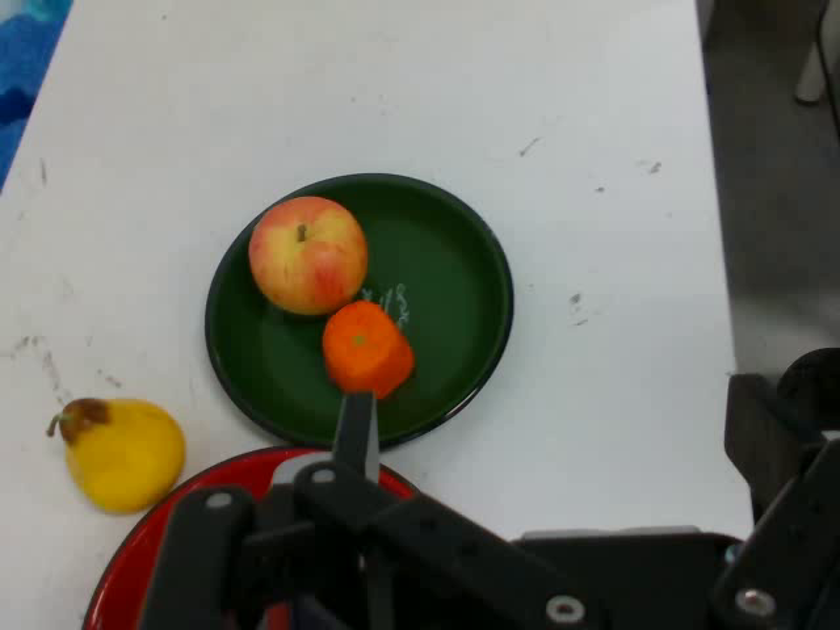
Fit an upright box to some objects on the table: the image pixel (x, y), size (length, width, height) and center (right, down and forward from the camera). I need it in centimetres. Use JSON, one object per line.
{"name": "yellow pear", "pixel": [125, 456], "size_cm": [6.3, 5.6, 8.9], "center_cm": [-18.3, 9.2, 51.1]}

